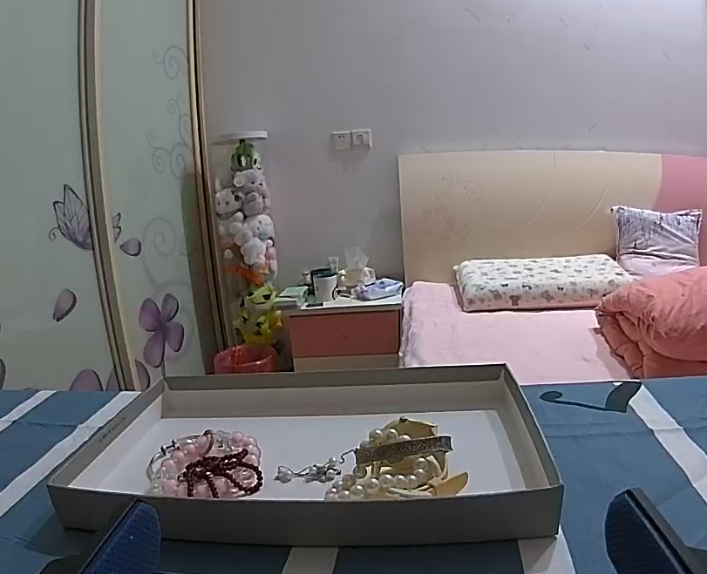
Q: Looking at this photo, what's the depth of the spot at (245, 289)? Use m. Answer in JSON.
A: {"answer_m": 2.295}
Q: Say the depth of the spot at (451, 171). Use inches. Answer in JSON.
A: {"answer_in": 86.2}
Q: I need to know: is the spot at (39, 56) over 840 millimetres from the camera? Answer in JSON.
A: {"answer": true}
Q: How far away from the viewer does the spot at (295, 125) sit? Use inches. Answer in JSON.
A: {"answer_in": 90.2}
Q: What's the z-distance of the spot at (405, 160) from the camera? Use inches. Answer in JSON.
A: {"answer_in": 87.2}
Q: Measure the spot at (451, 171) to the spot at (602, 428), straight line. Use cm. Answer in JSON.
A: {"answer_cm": 191.0}
